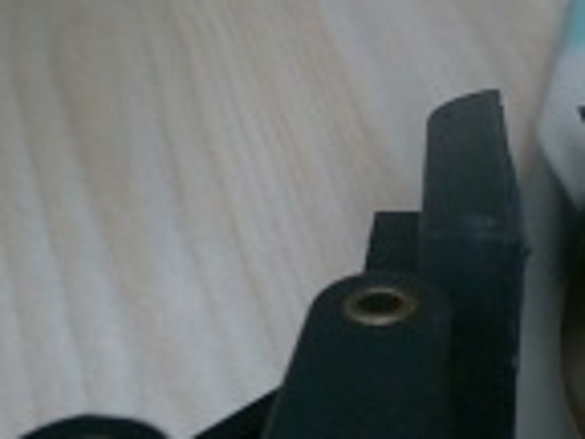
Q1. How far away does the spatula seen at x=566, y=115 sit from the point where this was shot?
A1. 0.095 metres

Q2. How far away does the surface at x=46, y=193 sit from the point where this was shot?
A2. 0.132 metres

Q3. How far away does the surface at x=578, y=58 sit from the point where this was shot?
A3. 0.108 metres

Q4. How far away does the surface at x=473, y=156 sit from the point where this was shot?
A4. 0.081 metres

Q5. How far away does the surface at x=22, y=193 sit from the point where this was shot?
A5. 0.133 metres

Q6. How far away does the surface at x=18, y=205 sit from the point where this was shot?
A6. 0.132 metres

